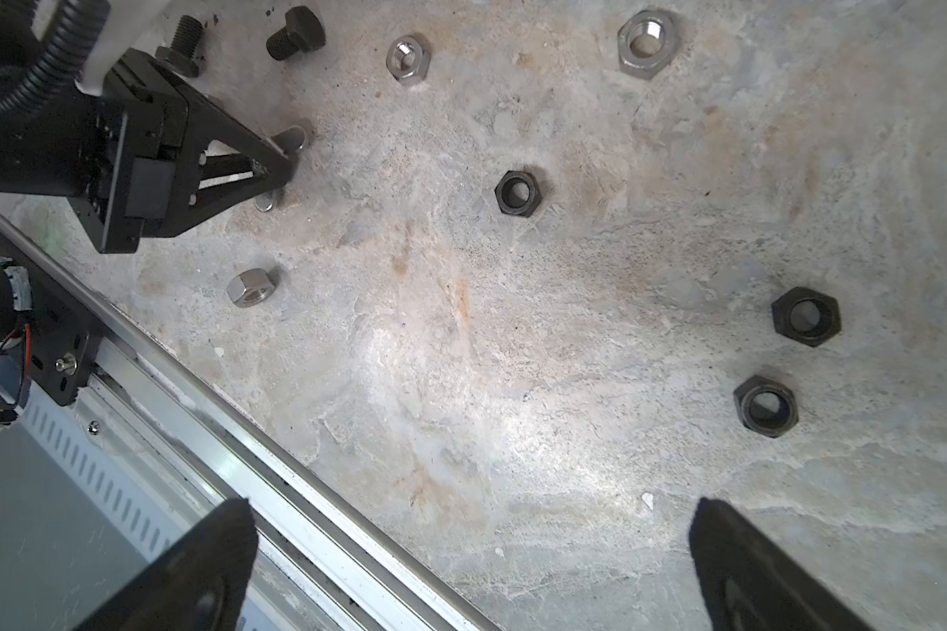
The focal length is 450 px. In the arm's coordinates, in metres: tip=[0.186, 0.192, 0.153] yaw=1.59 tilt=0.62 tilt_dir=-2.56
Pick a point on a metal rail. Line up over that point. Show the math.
Metal rail: at (268, 462)
Spot straight below the gripper: (563, 388)
Offset right in the picture ≈ -0.189 m
Offset up in the picture ≈ -0.056 m
Picture right, in the arm's axes = (cos(yaw), sin(yaw)) = (cos(1.59), sin(1.59)) = (-0.019, 1.000)
Picture up, in the arm's axes = (-sin(yaw), cos(yaw)) = (-1.000, -0.019)
Move = offset right × picture right + offset up × picture up = -0.189 × (-0.019, 1.000) + (-0.056) × (-1.000, -0.019) = (0.060, -0.188) m
Target = tip + move = (0.186, 0.192) + (0.060, -0.188) = (0.246, 0.004) m
Distance to move = √(0.060² + (-0.188)²) = 0.197 m
Lined up already (within 0.02 m)? 0.197 ≥ 0.02, so no
